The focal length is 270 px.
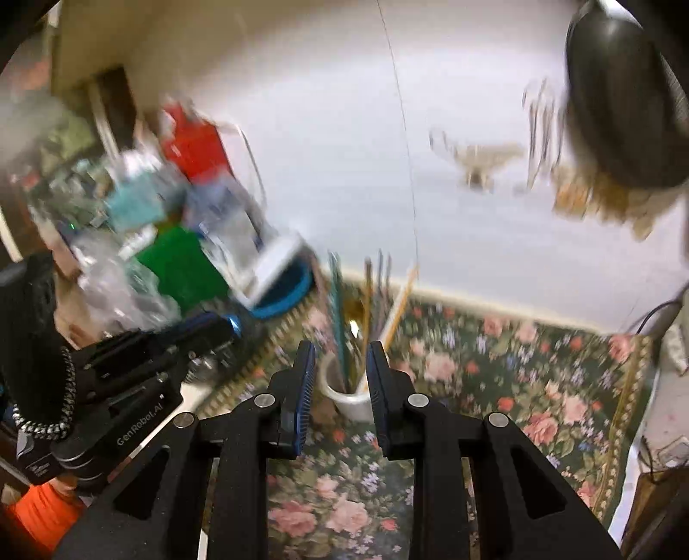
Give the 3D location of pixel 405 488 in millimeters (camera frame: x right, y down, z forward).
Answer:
(92, 274, 271)

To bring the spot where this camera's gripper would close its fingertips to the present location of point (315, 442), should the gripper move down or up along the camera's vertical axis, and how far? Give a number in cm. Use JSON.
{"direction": "down", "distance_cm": 20.3}

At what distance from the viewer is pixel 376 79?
0.282m

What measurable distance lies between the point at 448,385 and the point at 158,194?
0.630m

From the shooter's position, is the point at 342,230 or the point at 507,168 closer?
the point at 507,168

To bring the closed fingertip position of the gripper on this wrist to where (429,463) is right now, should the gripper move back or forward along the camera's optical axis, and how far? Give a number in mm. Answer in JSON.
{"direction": "back", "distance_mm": 80}

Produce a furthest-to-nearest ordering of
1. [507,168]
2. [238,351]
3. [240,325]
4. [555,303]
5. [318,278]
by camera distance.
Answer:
1. [318,278]
2. [240,325]
3. [238,351]
4. [555,303]
5. [507,168]

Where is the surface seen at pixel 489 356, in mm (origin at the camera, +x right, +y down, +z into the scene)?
(262, 122, 390)

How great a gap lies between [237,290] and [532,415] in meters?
0.549

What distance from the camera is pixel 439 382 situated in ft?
1.259

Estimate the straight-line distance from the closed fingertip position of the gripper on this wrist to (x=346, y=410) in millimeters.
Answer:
260

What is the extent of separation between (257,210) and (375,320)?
1.397ft

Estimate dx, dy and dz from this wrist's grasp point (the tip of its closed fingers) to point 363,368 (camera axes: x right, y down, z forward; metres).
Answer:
(0.036, 0.080, 0.224)

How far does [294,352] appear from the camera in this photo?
1.619 feet

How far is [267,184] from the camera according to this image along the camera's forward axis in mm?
534

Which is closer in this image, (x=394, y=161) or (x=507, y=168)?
(x=507, y=168)

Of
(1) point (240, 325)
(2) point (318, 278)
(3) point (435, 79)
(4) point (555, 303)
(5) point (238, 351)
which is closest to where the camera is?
(3) point (435, 79)

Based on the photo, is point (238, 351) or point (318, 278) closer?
point (238, 351)

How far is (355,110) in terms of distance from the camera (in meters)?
0.333

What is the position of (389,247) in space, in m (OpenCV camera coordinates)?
(0.098, -0.068, 0.480)

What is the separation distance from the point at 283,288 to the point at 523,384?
516 millimetres

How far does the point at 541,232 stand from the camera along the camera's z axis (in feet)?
0.971

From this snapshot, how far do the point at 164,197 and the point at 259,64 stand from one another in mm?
314

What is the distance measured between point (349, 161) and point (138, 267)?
42.9 centimetres

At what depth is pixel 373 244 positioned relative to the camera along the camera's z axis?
0.497 m

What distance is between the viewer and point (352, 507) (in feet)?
0.865

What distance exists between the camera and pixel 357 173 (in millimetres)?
410
